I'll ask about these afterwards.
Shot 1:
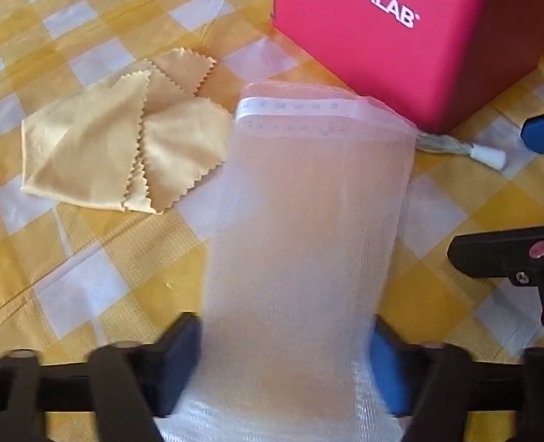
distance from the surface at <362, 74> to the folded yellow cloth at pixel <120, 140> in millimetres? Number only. 113
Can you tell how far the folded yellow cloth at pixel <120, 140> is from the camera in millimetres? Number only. 197
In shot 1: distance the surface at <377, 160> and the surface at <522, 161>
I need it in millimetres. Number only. 86
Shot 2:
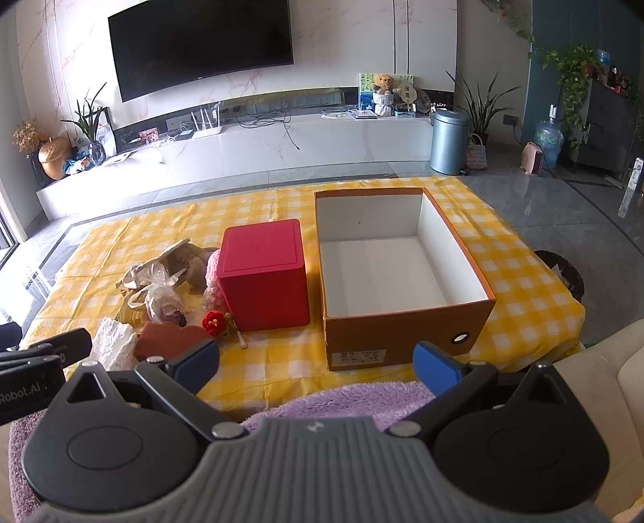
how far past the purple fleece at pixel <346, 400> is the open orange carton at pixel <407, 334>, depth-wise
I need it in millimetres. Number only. 51
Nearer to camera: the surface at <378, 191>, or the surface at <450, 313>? surface at <450, 313>
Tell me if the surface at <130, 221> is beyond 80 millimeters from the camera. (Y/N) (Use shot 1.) Y
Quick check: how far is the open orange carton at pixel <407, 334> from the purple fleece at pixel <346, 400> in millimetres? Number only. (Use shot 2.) 109
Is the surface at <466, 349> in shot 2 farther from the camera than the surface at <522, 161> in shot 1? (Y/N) Y
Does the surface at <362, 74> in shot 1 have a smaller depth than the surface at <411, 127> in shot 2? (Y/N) Y
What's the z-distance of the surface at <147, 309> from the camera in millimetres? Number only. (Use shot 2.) 419
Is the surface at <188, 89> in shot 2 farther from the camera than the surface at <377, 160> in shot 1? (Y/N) Y
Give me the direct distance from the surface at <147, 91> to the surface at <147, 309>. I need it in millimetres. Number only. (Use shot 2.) 1882
